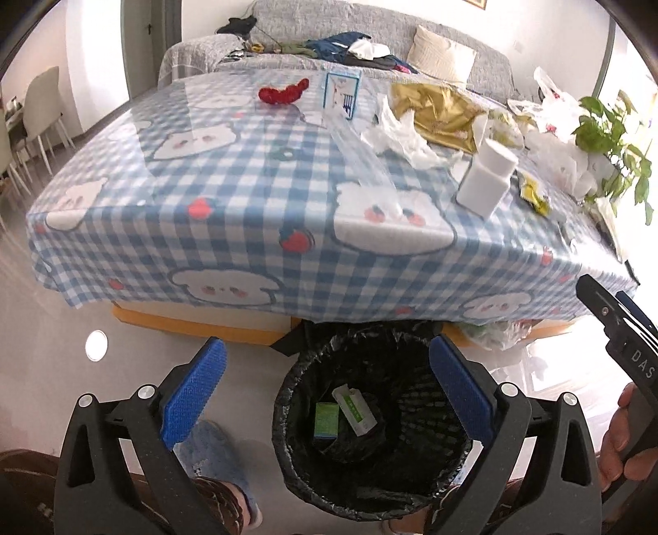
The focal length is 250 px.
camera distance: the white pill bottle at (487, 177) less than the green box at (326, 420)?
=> Yes
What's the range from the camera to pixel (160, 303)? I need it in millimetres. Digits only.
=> 367
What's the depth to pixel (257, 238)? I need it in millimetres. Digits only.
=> 186
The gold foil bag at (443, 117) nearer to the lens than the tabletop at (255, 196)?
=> No
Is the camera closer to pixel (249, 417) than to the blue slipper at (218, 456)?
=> No
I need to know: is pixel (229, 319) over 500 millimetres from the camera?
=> No
